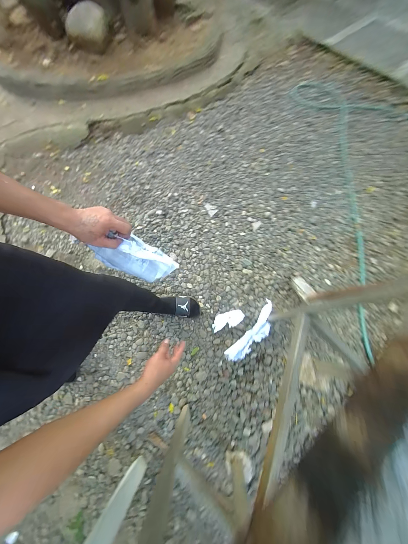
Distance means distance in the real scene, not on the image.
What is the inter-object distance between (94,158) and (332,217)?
5.657 feet

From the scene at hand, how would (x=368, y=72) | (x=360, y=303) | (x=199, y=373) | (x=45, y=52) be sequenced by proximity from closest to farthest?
(x=199, y=373) < (x=360, y=303) < (x=45, y=52) < (x=368, y=72)

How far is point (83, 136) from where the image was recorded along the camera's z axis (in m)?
1.41

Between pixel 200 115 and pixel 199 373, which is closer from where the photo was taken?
pixel 199 373

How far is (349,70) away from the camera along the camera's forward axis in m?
1.72

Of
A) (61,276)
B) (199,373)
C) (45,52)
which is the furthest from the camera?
(45,52)

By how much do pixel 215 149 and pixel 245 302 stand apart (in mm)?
1153

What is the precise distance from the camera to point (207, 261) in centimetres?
110.6

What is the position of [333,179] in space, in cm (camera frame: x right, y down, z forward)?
(90.7, -64.5, 129.9)

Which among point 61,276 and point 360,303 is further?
point 360,303

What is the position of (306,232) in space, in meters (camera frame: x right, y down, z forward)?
(0.641, -0.246, 1.159)

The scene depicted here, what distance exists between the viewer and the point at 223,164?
4.390 feet

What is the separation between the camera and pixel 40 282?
0.45 meters

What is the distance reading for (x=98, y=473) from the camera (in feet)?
2.73

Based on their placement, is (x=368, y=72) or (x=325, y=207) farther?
(x=368, y=72)

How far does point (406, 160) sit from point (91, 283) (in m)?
2.08

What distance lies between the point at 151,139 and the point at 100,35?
2.505ft

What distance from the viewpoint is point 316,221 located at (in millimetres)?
1187

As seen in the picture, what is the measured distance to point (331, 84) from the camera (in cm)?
164.0

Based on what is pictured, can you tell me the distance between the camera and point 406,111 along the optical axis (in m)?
1.49

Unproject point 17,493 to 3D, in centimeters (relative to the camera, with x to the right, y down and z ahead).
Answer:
(-24.1, 28.6, 24.0)

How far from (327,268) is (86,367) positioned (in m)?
1.42

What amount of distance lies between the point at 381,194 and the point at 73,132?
2251mm
